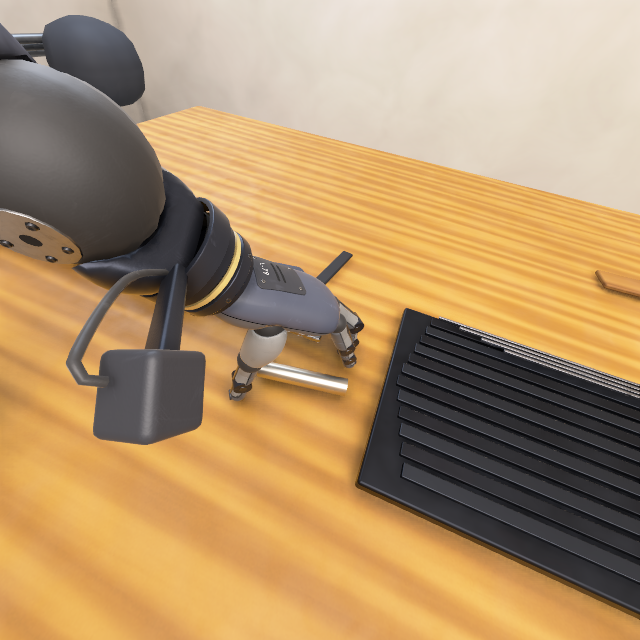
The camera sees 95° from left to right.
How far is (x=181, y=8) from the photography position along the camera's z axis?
1.60m

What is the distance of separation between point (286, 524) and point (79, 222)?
23.0cm

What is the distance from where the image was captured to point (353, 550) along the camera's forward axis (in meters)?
0.21

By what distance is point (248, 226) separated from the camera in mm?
483

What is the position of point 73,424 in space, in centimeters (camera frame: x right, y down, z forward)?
(-21.2, 9.0, 24.9)

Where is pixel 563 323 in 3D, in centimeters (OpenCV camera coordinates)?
(34.1, 0.5, 40.6)

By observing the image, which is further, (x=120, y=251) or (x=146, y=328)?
(x=146, y=328)

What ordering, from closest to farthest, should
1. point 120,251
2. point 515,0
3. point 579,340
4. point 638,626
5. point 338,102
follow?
point 120,251
point 638,626
point 579,340
point 515,0
point 338,102

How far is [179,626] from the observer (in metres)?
0.18

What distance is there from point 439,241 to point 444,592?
473 millimetres

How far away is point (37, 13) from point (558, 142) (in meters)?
2.64

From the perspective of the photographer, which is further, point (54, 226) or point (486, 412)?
point (486, 412)

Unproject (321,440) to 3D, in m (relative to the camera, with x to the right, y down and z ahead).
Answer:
(0.001, 0.109, 0.263)

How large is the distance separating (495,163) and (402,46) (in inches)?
29.18

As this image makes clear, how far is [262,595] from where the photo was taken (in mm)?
192

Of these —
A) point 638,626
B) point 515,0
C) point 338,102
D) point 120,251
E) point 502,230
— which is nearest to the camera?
point 120,251

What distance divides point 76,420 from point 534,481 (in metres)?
0.39

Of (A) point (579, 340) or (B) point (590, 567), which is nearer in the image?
(B) point (590, 567)

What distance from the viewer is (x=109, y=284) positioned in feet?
0.43

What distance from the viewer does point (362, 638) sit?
18.4cm

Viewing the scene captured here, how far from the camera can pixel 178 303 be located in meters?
0.12

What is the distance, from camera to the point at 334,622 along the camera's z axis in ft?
0.61

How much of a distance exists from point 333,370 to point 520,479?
186 millimetres
